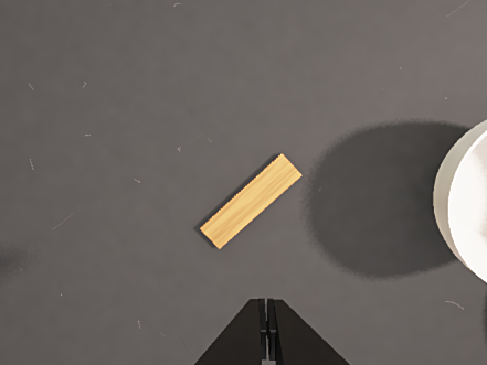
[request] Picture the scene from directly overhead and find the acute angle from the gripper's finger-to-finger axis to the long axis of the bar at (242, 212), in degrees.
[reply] 43
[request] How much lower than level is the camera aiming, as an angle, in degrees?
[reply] 80
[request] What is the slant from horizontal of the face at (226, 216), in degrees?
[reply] 0
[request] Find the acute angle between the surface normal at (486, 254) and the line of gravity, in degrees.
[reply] 54
